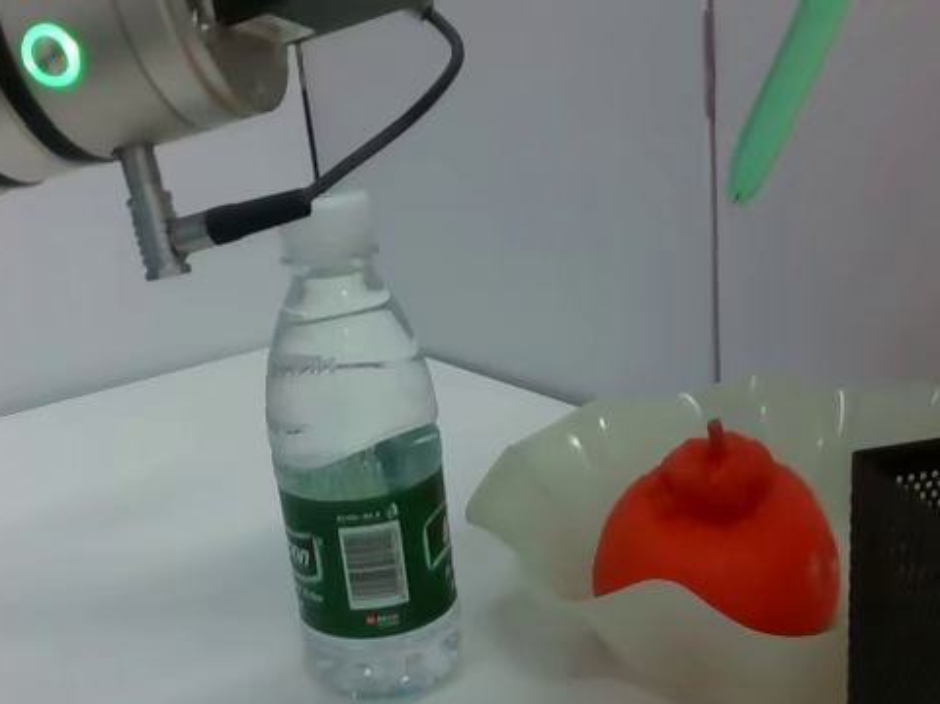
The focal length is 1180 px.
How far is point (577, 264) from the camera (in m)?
0.679
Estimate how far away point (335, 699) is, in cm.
43.9
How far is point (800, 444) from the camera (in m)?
0.518
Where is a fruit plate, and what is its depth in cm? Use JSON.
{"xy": [550, 491], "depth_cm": 48.7}
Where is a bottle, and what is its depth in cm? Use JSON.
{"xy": [360, 491], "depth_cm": 39.7}
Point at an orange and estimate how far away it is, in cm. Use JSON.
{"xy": [716, 538], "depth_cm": 41.5}
